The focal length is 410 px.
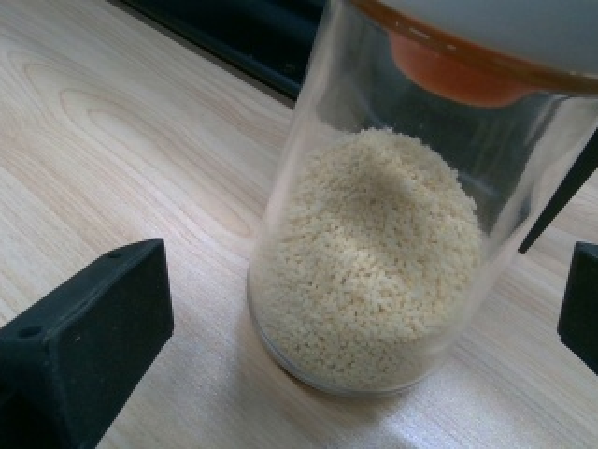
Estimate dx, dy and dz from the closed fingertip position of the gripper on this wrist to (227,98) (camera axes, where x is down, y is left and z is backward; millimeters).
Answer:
(-49, 41, -27)

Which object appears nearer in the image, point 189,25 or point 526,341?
point 526,341

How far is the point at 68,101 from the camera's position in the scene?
120mm

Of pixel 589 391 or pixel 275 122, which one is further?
pixel 275 122

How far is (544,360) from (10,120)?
0.474 feet

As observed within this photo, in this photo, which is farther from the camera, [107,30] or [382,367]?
[107,30]

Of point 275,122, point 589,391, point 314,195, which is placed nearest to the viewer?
point 314,195

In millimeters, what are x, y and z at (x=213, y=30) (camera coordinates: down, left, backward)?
(-74, 32, -157)

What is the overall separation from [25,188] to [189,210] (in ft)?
0.117

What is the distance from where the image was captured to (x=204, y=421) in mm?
68

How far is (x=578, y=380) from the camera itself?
86 millimetres

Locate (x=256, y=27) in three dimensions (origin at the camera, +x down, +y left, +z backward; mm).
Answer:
(-81, 17, -169)

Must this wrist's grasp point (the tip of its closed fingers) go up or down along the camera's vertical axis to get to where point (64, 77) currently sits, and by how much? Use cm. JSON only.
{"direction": "up", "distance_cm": 5.1}

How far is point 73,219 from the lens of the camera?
0.092 meters

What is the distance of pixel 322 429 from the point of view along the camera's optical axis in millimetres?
70

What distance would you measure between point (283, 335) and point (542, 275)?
3.21 inches

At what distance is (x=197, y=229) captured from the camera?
9.6 cm

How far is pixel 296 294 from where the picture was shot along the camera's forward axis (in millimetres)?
62

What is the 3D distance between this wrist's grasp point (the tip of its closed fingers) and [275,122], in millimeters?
52

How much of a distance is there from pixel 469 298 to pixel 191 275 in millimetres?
55

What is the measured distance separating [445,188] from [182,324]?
0.180 ft

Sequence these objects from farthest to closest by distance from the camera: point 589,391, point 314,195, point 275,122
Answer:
point 275,122, point 589,391, point 314,195

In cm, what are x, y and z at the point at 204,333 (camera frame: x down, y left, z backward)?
(2.1, 1.8, -7.9)

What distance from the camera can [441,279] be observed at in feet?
0.193

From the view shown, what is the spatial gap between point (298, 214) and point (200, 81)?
10.1 cm

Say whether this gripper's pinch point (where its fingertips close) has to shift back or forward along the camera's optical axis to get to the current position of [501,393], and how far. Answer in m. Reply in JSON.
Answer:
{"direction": "back", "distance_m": 0.031}

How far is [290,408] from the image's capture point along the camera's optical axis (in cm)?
7.1
